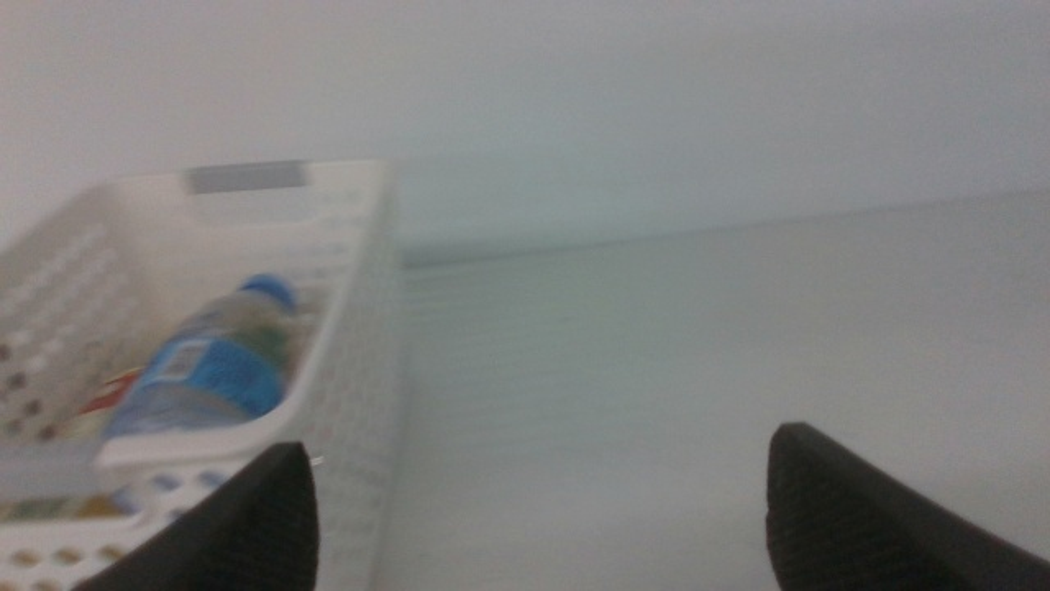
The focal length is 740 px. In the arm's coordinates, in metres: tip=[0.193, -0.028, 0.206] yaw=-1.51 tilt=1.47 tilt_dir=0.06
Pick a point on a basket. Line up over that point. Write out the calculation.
Basket: at (365, 329)
Spot straight below the gripper: below the picture
Gap right in the picture ≈ -0.082 m
Gap up in the picture ≈ 0.207 m
Picture right, in the arm's axes = (cos(yaw), sin(yaw)) = (cos(-1.51), sin(-1.51)) = (0.061, -0.998)
Picture up, in the arm's axes = (-sin(yaw), cos(yaw)) = (0.998, 0.061)
Move = gap right · picture right + gap up · picture up = -0.082 · (0.061, -0.998) + 0.207 · (0.998, 0.061) = (0.202, 0.094) m
New position = tip + move = (0.193, -0.028) + (0.202, 0.094) = (0.395, 0.066) m
Length of the move = √(0.202² + 0.094²) = 0.223 m
Lined up to begin with (within 0.02 m)? 0.223 ≥ 0.02, so no
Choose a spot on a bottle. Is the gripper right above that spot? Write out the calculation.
Bottle: at (209, 368)
Spot straight below the gripper: below the picture
Gap right in the picture ≈ -0.151 m
Gap up in the picture ≈ 0.197 m
Picture right, in the arm's axes = (cos(yaw), sin(yaw)) = (cos(-1.51), sin(-1.51)) = (0.061, -0.998)
Picture up, in the arm's axes = (-sin(yaw), cos(yaw)) = (0.998, 0.061)
Move = gap right · picture right + gap up · picture up = -0.151 · (0.061, -0.998) + 0.197 · (0.998, 0.061) = (0.187, 0.163) m
New position = tip + move = (0.193, -0.028) + (0.187, 0.163) = (0.380, 0.135) m
Length of the move = √(0.187² + 0.163²) = 0.248 m
Lined up (within 0.02 m)? 0.248 ≥ 0.02, so no
